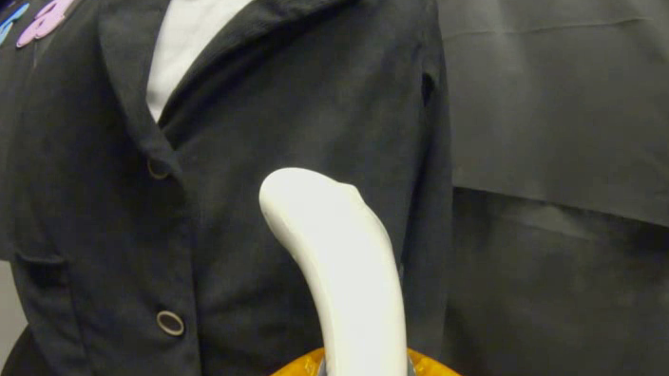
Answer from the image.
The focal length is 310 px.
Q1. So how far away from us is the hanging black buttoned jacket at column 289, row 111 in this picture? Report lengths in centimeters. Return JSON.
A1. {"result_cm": 20.9}

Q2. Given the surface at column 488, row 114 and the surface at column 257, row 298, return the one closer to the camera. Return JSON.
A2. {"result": "surface at column 257, row 298"}

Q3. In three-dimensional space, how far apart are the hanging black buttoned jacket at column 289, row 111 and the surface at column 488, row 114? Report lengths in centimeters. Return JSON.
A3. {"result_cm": 41.5}

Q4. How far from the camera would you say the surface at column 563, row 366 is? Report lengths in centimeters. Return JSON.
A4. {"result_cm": 27.5}

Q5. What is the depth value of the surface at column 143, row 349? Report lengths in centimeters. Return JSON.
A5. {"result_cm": 18.1}

